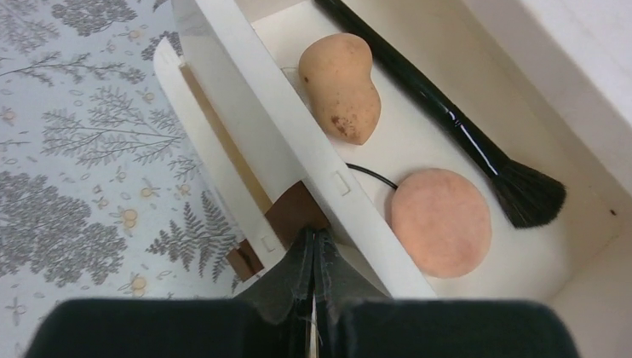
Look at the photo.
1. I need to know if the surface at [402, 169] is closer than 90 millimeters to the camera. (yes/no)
no
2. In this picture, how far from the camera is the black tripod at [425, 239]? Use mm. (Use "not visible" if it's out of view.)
not visible
